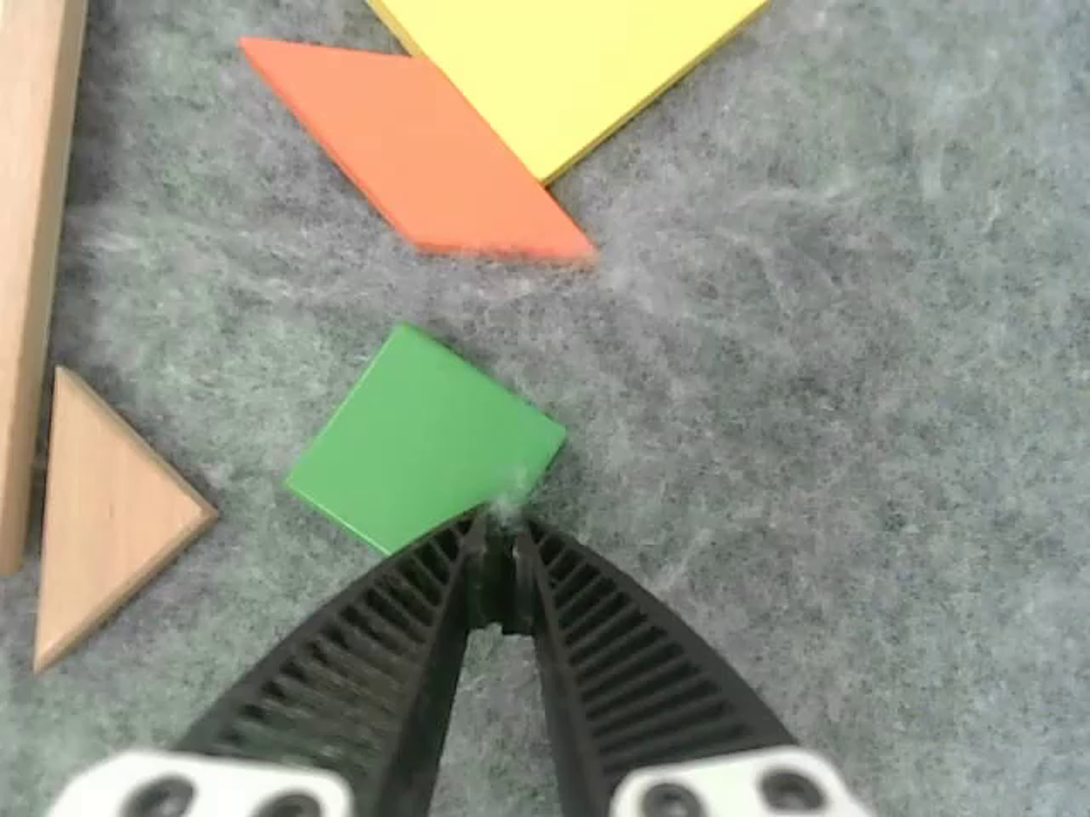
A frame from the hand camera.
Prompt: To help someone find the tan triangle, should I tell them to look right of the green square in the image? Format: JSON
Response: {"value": "no"}

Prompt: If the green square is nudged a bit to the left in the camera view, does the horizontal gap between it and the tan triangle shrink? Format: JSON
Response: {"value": "yes"}

